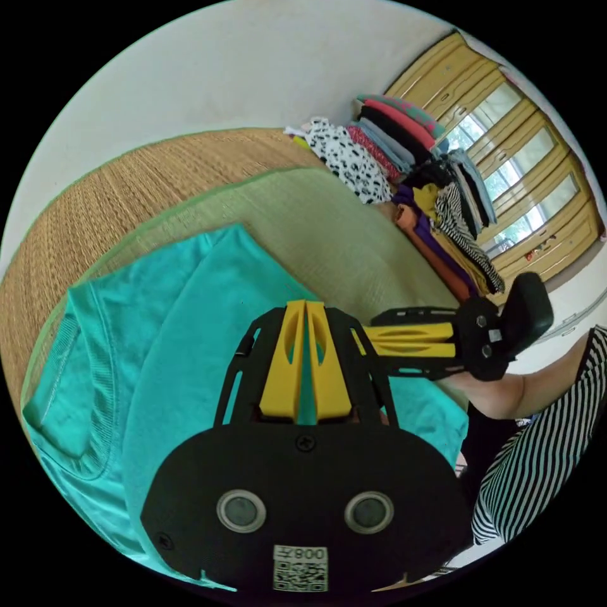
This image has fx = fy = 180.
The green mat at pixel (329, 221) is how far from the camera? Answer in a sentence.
Looking through the camera, the green mat at pixel (329, 221) is about 34.0 cm away.
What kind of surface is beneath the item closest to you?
a woven mat with a green border
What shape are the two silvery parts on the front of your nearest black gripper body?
round
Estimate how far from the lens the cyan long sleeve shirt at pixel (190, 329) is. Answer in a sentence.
In this image, the depth of the cyan long sleeve shirt at pixel (190, 329) is roughly 15.3 cm.
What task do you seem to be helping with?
folding clothes
